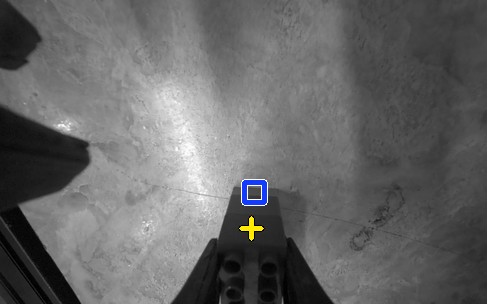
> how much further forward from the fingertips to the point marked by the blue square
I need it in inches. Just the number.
1.2
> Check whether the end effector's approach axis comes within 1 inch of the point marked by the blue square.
yes
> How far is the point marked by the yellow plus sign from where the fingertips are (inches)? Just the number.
0.5
